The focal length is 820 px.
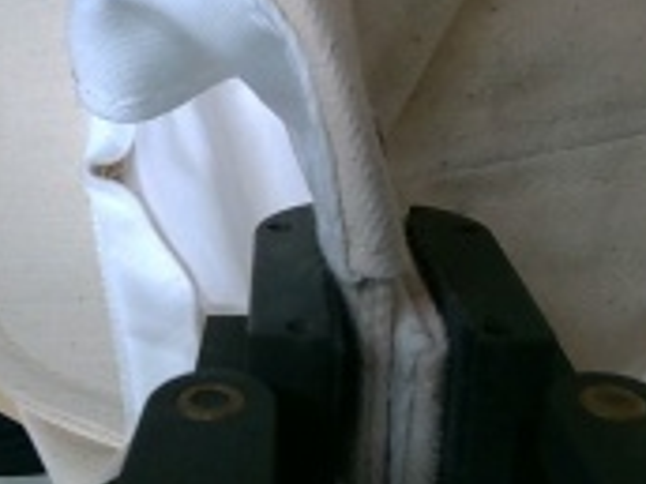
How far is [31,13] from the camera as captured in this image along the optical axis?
0.26 meters

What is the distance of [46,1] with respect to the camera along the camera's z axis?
251mm

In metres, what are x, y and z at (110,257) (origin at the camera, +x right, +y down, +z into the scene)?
(-0.067, 0.005, 0.257)

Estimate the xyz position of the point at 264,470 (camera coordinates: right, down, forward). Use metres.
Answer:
(-0.005, 0.018, 0.063)

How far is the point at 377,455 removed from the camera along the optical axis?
81 millimetres

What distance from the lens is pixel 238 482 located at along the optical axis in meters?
0.06

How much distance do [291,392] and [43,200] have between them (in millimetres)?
222

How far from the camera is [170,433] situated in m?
0.07

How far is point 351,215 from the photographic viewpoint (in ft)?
0.26

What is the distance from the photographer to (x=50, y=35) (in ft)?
0.84

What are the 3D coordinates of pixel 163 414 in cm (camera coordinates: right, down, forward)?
(-1.4, 1.5, 6.9)

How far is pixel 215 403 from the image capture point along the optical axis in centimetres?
7.2

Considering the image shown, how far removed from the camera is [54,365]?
28.7 centimetres

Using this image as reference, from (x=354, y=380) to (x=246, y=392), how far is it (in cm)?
1.4

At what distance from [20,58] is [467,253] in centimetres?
21.7
